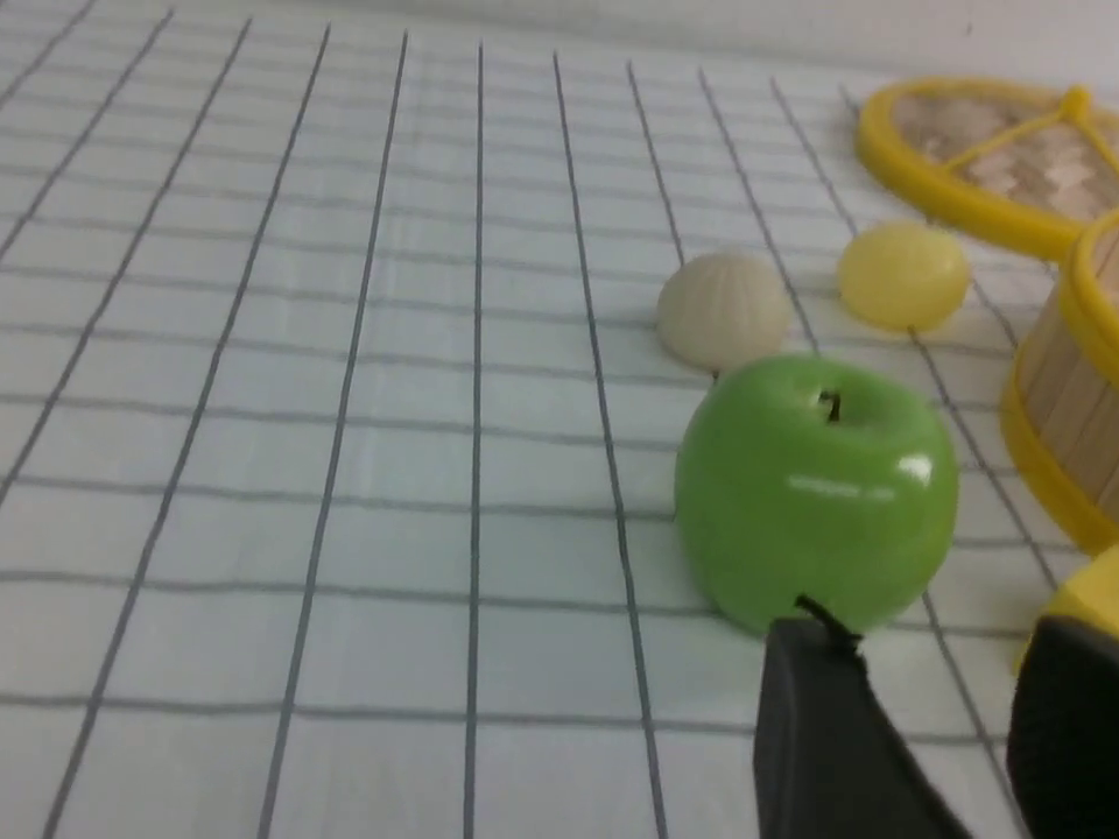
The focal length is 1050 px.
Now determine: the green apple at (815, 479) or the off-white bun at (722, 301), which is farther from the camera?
The off-white bun.

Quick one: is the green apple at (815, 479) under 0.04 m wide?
Nope.

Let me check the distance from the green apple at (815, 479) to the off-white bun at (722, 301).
Roughly 0.147 m.

